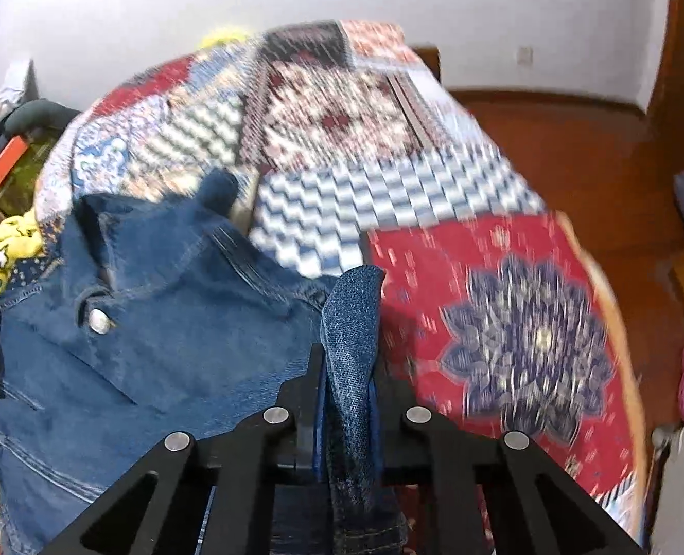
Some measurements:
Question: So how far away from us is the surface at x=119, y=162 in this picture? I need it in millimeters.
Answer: approximately 411 mm

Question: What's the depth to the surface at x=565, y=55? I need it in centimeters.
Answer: approximately 90.9 cm

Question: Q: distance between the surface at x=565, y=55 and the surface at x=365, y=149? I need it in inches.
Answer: approximately 57.9 in

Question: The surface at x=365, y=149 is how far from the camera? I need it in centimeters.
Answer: approximately 30.7 cm

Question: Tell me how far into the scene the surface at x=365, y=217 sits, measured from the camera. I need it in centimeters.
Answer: approximately 23.8 cm

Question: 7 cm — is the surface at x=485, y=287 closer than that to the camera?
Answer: no

